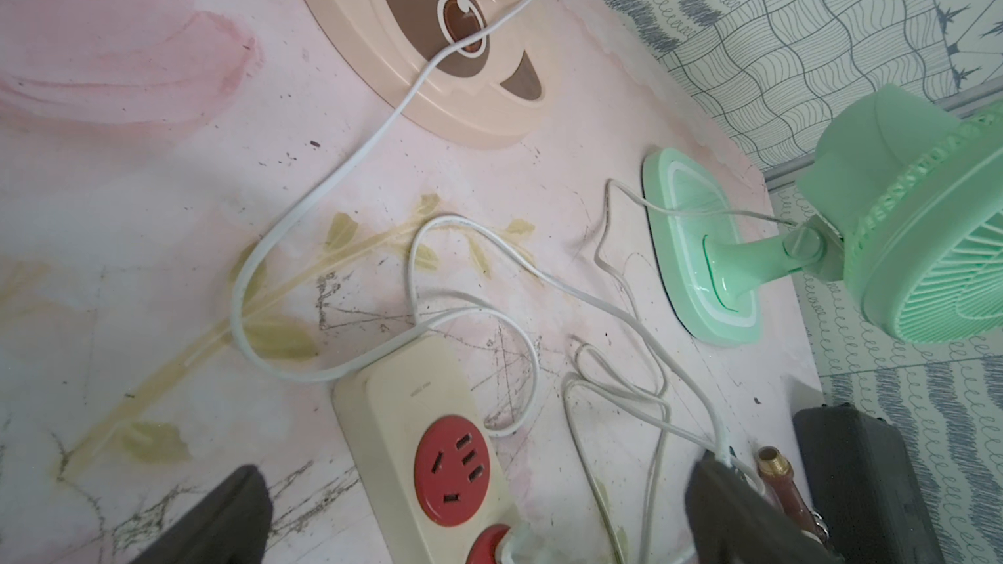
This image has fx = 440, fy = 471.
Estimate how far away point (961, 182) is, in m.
0.261
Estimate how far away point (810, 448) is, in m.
0.502
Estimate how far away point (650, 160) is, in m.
0.453
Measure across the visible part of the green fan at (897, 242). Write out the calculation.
Physical size ≈ 19.4 cm
Opposite edges: (877, 91), (911, 342)
Size in pixels = √((911 − 877)² + (342 − 91)²) = 253 px
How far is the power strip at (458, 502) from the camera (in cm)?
17.4
